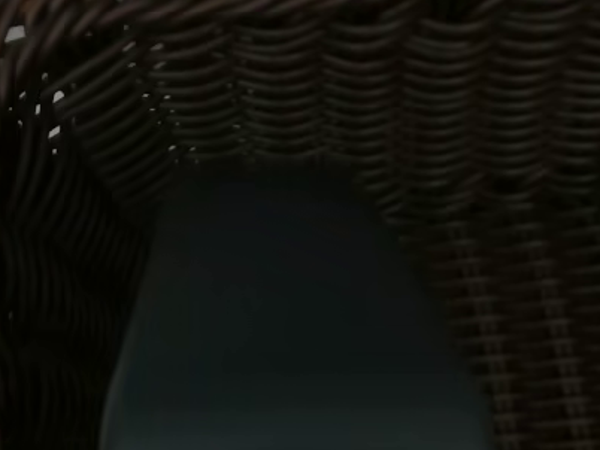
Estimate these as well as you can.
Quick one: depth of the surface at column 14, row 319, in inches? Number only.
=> 8.5
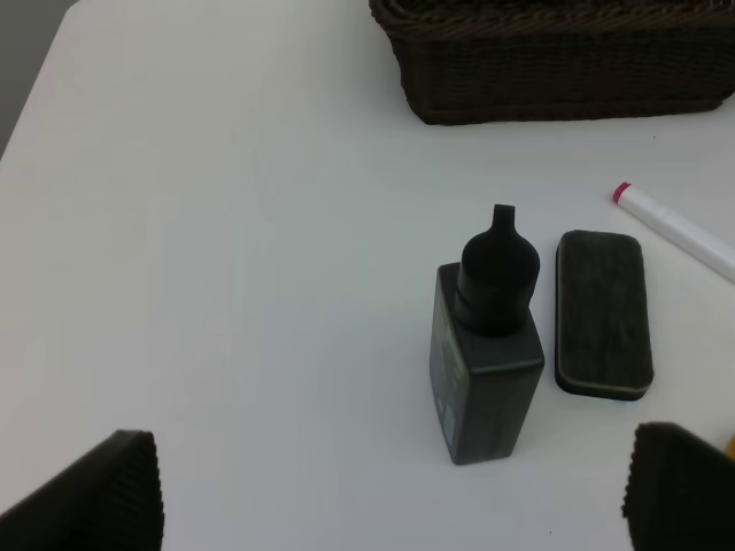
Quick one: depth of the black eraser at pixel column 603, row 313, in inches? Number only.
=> 16.0
